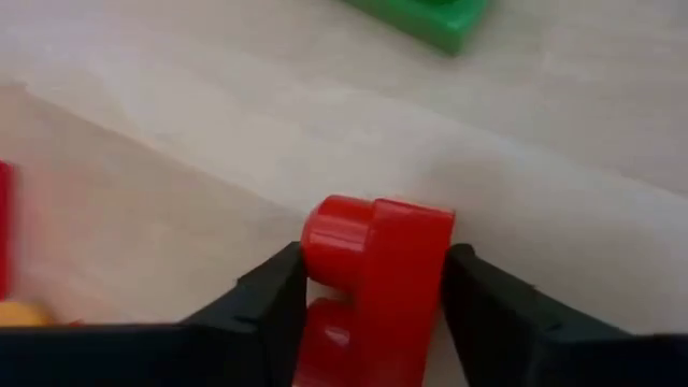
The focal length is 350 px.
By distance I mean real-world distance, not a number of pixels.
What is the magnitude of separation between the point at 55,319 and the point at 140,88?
0.089 meters

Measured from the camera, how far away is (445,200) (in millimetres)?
92

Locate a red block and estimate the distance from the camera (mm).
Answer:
(370, 282), 82 mm

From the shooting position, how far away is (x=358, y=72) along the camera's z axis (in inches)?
3.73

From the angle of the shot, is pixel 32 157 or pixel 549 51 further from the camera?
pixel 32 157

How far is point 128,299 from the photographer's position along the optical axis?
117mm

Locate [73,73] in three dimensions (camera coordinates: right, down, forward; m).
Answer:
(-0.091, -0.041, 0.115)

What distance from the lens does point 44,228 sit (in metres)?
0.123

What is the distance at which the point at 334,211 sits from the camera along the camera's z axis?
88 mm

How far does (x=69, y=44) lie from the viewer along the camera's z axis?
0.114m

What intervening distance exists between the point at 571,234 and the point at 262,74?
0.093 m

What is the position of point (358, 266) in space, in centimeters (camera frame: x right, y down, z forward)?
(0.3, 1.7, 8.4)

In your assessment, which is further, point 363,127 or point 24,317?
point 24,317

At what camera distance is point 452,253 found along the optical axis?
9.4cm

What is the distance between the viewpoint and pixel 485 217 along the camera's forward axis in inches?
3.56

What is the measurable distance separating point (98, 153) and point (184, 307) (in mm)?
59

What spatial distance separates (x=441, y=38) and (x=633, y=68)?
45 millimetres

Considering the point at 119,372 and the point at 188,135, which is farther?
the point at 188,135
